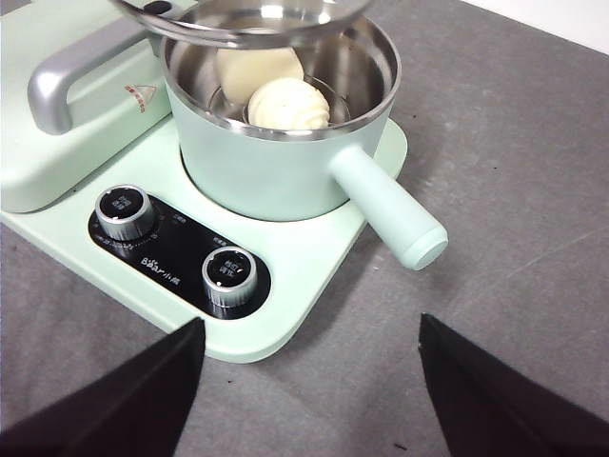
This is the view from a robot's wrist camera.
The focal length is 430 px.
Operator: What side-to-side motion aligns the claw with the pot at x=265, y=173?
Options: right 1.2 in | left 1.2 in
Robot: left 1.2 in
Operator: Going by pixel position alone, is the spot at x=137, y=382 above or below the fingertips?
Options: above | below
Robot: below
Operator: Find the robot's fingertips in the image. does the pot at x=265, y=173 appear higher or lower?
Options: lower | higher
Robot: higher
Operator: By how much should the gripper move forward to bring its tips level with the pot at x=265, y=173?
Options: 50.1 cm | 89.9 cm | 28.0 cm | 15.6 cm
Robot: 15.6 cm
